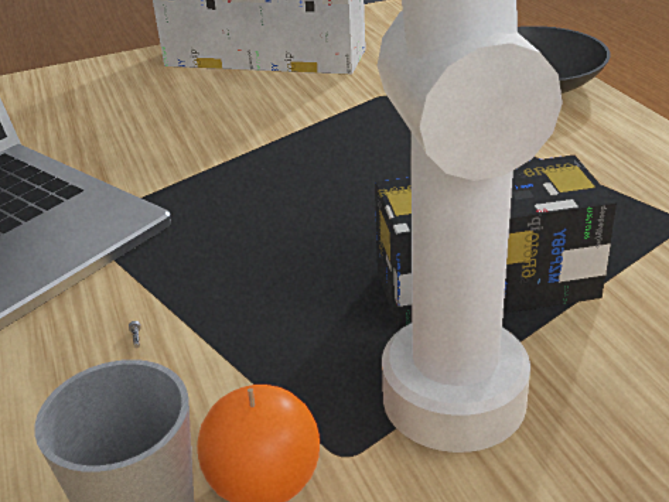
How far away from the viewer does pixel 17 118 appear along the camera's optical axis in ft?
2.677

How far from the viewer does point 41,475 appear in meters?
0.451

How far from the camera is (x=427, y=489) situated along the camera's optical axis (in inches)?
16.93

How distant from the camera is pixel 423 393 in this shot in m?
0.436

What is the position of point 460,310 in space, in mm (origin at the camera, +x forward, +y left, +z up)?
(410, -60, -28)

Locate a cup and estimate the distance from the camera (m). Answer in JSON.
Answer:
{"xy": [139, 489], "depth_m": 0.352}

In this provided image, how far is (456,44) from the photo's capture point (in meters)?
0.333

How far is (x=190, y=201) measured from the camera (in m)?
0.670

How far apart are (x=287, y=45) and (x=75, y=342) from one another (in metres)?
0.426

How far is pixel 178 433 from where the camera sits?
14.00 inches

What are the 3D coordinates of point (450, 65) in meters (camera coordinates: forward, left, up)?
(0.325, -0.044, 0.071)

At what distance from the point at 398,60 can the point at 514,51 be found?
0.177 ft

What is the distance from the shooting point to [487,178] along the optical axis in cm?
37.0
